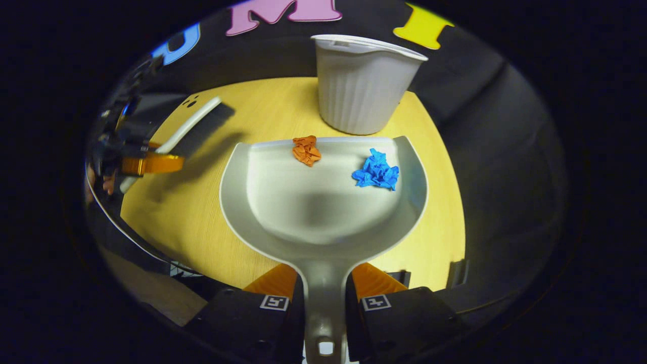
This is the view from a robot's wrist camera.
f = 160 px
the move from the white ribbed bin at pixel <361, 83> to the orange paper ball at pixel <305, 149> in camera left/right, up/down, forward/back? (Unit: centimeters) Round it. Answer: 8 left, 13 down, 2 back
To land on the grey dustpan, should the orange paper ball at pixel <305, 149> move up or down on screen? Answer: down
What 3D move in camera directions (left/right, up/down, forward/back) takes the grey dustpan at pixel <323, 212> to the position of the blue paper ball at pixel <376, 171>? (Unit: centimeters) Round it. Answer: 6 right, 5 up, 1 forward
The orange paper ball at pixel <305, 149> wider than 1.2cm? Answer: Yes.
